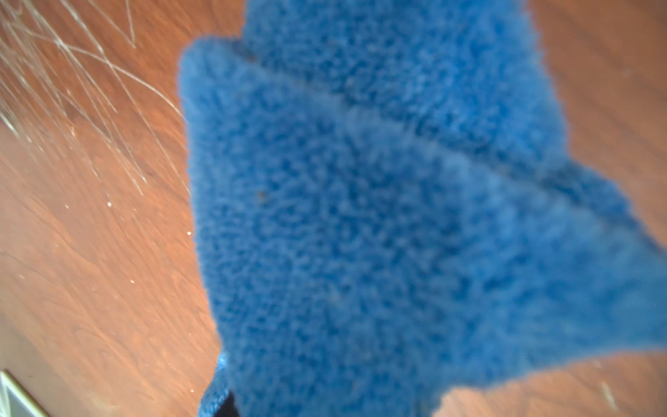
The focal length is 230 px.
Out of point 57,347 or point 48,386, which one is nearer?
point 57,347

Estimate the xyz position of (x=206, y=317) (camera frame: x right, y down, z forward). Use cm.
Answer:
(-6.3, 5.6, 12.7)

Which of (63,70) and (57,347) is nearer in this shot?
(63,70)

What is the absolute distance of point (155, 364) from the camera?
0.17 m

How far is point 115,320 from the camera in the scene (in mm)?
165

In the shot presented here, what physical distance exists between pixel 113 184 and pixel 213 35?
9.2cm

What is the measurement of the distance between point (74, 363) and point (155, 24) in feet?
0.97

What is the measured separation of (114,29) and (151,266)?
0.10m

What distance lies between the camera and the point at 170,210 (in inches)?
4.32

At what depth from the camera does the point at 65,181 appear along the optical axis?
131mm

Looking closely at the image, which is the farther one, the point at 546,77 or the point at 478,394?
the point at 478,394

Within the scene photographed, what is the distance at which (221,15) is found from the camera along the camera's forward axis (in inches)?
2.91

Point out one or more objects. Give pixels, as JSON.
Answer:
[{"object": "cloth", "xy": [360, 216]}]

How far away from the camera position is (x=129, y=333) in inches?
6.43

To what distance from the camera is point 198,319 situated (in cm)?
13.0

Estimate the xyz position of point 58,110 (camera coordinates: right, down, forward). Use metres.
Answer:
(-0.130, -0.043, 0.114)

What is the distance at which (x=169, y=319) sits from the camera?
0.14 m

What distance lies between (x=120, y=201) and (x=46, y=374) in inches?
11.91
